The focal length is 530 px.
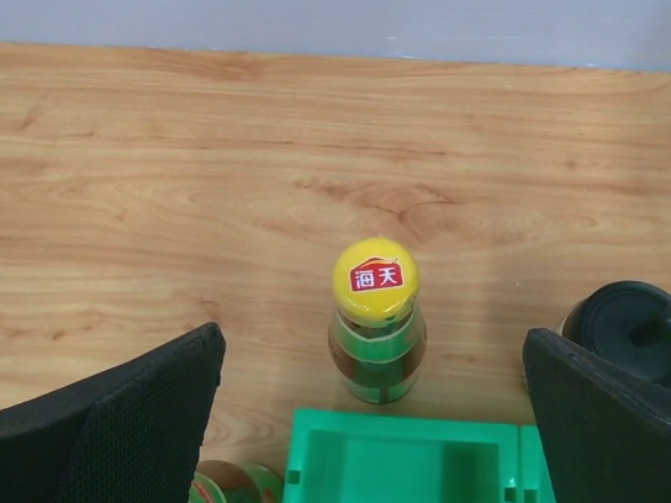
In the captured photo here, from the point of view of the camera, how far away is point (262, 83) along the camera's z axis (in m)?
0.471

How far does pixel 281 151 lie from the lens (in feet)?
1.456

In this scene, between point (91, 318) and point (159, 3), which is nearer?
point (91, 318)

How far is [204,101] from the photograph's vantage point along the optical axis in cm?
46.9

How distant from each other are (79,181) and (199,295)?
0.147m

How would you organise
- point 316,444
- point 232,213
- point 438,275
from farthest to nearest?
point 232,213 > point 438,275 > point 316,444

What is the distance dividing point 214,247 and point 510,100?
0.891ft

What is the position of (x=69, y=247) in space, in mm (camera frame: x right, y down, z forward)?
(-206, -3, 427)

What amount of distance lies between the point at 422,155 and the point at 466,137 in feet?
0.134

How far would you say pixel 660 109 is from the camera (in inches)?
16.82

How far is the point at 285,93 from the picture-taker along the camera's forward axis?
0.465 m

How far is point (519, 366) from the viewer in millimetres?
360

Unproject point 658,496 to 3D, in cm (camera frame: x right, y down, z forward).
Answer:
(5.1, 3.9, 7.9)

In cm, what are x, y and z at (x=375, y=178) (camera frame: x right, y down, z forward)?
(3.3, -5.8, 42.6)

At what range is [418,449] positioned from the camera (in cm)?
34.3

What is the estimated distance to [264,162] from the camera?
441 mm

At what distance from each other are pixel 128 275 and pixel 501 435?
0.292 m

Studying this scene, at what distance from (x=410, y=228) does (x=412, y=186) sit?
3.6 centimetres

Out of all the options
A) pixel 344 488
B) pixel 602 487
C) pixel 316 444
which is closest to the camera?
pixel 602 487

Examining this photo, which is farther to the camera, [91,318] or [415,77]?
[415,77]

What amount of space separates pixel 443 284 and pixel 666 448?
312mm

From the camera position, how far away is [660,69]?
17.36 inches

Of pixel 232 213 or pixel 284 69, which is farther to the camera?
pixel 284 69
